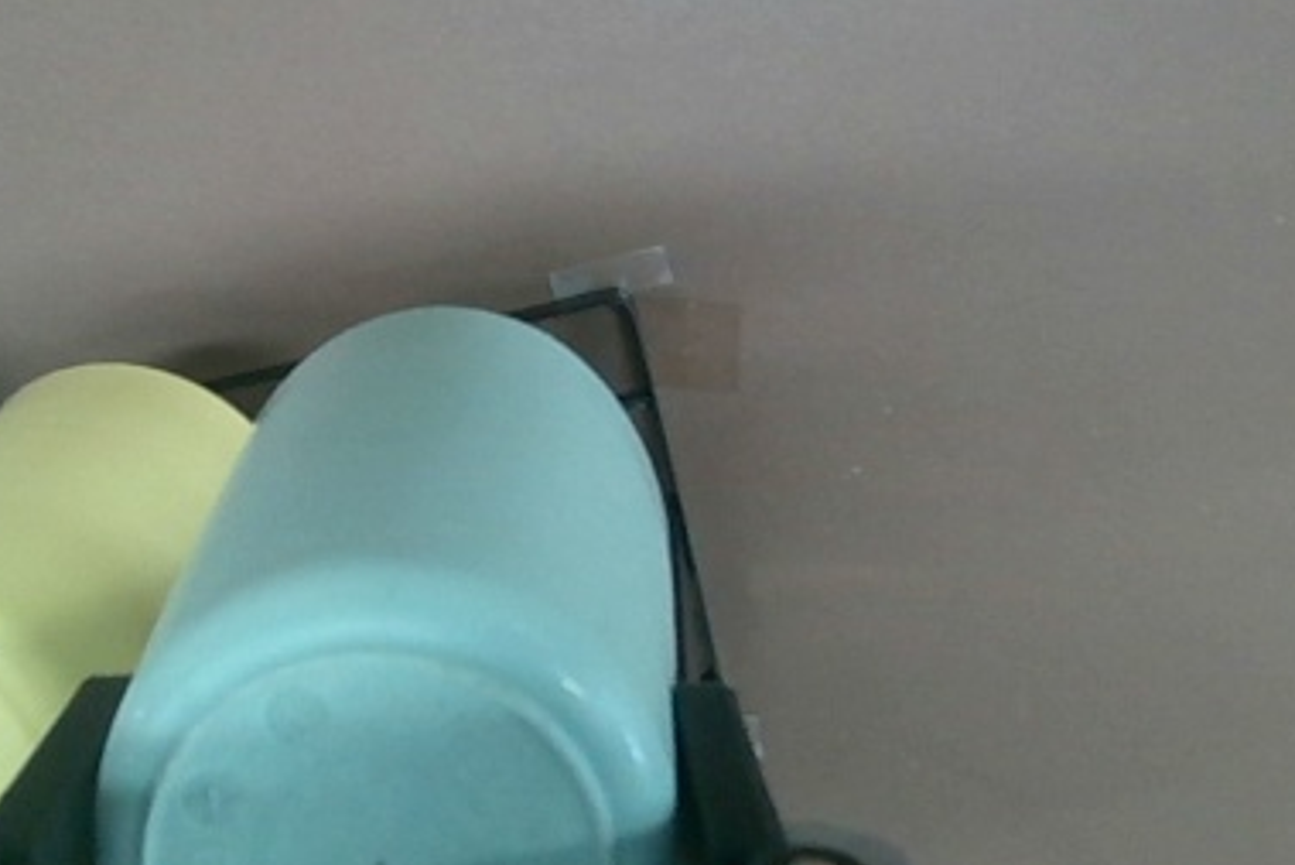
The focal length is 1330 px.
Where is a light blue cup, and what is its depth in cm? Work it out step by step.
Position in the image: (384, 774)
Endpoints: (131, 694), (668, 694)
Apparent size = 668 - 131 = 537 px
Actual size ≈ 5.1 cm
Depth = focal length · actual size / apparent size = 1330 · 5.1 / 537 = 12.6 cm
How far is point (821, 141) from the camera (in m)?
0.33
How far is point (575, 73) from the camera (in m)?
0.33
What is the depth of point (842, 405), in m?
0.34
